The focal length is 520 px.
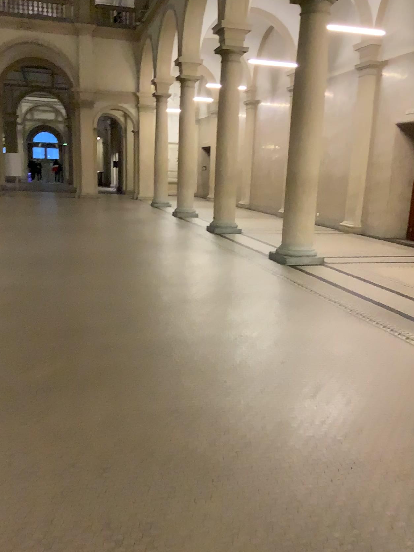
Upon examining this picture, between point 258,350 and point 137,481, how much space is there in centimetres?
214

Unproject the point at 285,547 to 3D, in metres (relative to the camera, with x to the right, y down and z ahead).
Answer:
(0.32, 1.11, 2.13)

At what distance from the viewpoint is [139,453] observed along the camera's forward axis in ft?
9.16

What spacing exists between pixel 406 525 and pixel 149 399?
175 cm

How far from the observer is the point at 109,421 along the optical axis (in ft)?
10.3

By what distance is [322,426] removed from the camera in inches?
125

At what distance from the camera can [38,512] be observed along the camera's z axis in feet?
7.48

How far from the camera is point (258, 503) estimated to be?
2.41m

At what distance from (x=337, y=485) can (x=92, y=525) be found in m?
1.18

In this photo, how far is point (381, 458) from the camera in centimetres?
284

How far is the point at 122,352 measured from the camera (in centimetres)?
431

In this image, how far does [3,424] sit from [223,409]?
1328 millimetres

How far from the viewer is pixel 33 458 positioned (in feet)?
8.87

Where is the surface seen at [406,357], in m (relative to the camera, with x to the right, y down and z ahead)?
(1.70, 0.70, 4.46)

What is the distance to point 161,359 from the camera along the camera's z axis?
4.20 meters

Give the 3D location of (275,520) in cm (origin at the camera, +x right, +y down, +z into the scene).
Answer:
(30, 108, 229)
